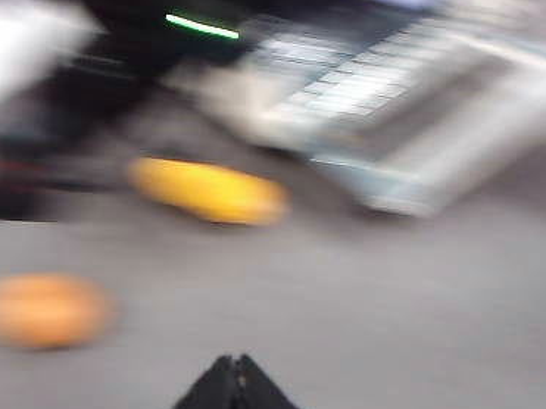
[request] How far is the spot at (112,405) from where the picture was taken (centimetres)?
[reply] 52.8 centimetres.
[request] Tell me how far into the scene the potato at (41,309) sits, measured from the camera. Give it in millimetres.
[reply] Depth: 556 millimetres.
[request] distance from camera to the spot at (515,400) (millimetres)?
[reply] 490 millimetres from the camera.
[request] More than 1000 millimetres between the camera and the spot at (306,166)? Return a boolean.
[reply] false
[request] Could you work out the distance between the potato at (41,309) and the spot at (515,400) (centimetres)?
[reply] roughly 38.2 centimetres
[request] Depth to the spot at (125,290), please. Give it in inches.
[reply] Depth: 24.4 inches.
